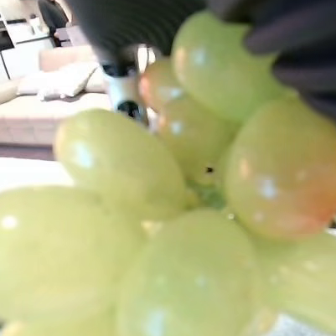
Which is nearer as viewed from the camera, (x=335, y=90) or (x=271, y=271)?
(x=335, y=90)

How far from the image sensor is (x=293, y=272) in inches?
2.81

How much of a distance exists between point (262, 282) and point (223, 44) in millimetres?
68

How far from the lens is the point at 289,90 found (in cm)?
6.6

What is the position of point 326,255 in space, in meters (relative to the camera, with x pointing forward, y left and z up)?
(0.067, -0.044, -0.024)

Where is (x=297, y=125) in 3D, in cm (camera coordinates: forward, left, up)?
(6.0, -3.1, 1.0)

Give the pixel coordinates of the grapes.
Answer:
(177, 217)

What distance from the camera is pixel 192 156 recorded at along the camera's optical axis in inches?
3.51

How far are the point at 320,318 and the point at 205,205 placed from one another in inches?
1.89

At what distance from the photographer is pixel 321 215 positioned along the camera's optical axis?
0.062m

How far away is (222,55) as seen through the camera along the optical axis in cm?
7.0

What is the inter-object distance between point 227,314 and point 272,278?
0.022m

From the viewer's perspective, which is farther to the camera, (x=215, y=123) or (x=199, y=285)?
(x=215, y=123)

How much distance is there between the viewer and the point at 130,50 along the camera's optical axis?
0.075 m

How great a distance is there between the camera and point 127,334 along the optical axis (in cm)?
6.6

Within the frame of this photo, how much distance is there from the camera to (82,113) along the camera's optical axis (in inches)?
2.94
